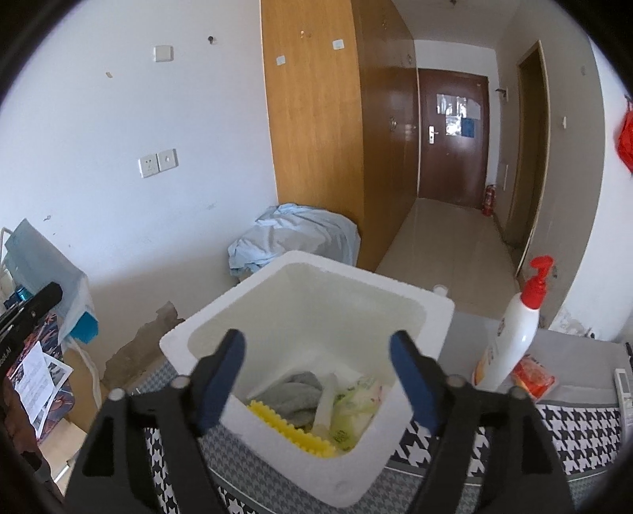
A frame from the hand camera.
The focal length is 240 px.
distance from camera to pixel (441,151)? About 282.4 cm.
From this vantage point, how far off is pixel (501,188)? About 230.5 cm.
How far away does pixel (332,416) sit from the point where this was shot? About 22.1 cm.
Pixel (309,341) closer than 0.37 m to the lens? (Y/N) Y.
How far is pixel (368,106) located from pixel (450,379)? About 135.8 cm.
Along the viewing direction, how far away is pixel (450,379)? About 7.0 cm.
